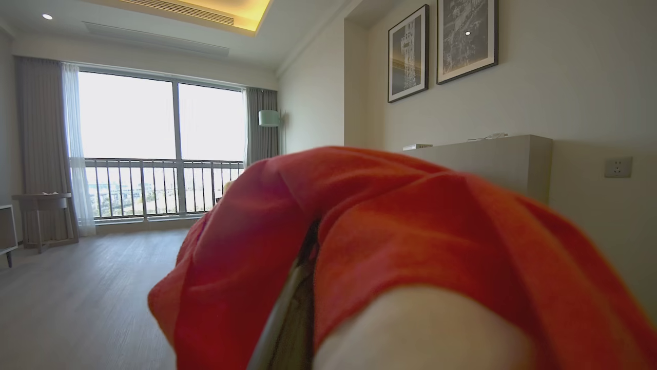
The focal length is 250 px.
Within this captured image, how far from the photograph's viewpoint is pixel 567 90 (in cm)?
109.3

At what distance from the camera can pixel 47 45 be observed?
2498mm

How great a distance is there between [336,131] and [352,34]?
843 millimetres

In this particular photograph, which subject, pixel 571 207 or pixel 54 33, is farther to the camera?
pixel 54 33

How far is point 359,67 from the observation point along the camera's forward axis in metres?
2.23

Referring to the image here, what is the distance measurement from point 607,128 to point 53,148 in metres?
4.27

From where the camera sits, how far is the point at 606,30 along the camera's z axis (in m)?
0.97

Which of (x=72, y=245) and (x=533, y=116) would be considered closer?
(x=533, y=116)

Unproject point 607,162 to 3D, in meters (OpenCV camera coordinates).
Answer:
(1.130, -0.089, 0.983)

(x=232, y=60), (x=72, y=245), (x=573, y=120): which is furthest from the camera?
(x=232, y=60)

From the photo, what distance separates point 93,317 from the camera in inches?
47.69

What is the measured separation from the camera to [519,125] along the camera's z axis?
1264mm

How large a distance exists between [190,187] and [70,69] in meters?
1.77

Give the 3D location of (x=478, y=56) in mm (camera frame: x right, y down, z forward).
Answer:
(858, -729, 1426)

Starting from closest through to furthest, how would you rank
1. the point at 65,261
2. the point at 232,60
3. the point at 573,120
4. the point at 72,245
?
the point at 573,120
the point at 65,261
the point at 72,245
the point at 232,60

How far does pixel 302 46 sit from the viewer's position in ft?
9.15

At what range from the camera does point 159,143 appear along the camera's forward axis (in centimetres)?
318.2

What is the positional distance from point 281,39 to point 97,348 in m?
2.93

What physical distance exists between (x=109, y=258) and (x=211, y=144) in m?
1.79

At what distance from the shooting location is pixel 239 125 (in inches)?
140.91

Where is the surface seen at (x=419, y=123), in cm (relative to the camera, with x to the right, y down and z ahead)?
(64.5, -42.9, 179.4)

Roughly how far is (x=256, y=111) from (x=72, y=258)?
247.7 cm

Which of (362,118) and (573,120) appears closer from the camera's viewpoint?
(573,120)
